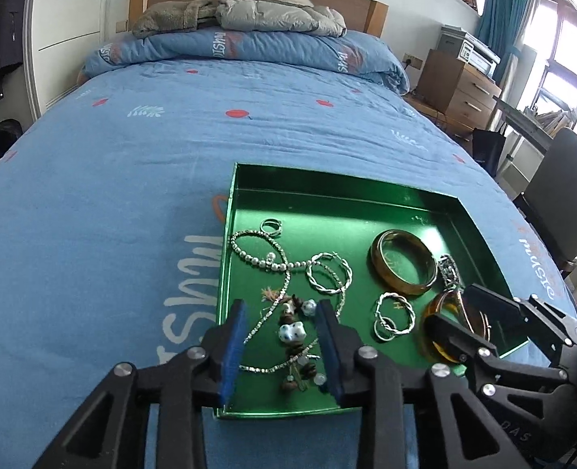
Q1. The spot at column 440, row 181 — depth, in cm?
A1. About 39.5 cm

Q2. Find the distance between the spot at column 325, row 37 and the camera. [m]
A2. About 0.864 m

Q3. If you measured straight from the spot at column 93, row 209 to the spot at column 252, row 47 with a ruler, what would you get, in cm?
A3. About 95.0 cm

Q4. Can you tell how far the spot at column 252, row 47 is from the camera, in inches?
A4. About 31.5 in

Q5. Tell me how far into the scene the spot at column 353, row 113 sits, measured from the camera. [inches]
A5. About 21.4 in

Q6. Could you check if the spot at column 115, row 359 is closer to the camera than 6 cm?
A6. No

